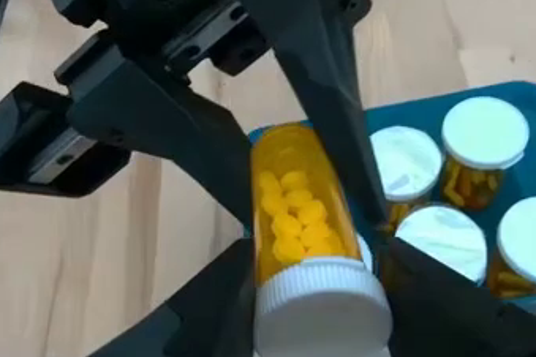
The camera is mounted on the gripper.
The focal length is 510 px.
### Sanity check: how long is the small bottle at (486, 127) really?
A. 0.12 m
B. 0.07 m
B. 0.07 m

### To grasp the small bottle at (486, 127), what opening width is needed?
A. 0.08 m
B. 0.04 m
B. 0.04 m

